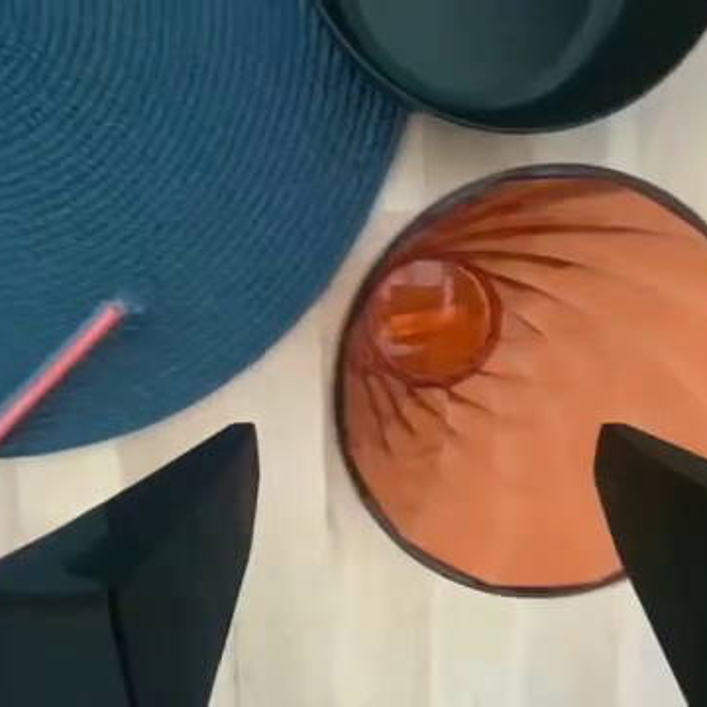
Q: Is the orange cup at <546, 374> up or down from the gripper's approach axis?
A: down
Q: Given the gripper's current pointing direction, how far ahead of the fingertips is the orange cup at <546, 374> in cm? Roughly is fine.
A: 19cm
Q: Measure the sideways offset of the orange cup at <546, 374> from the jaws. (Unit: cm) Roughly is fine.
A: 8cm right
